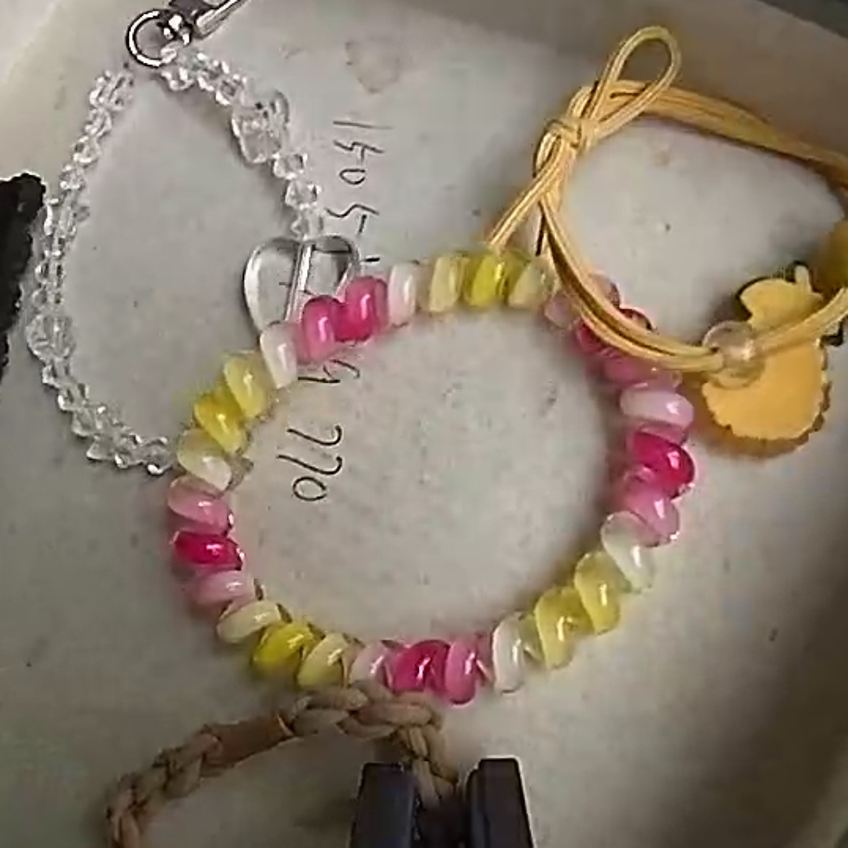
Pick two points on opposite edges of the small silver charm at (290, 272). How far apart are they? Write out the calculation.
Actual span ≈ 1.9 cm
Endpoints: (244, 301), (346, 238)
Apparent span = √((346 - 244)² + (301 - 238)²) = 120 px
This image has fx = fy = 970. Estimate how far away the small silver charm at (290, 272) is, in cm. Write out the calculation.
Distance = focal length × actual span / apparent span = 970 × 1.9 / 120 = 15.4 cm
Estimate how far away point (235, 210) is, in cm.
15.4
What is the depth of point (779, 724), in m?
0.12
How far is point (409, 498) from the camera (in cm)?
13.8
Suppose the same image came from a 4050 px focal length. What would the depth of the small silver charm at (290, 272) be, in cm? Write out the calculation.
Distance = focal length × actual span / apparent span = 4050 × 1.9 / 120 = 64.1 cm
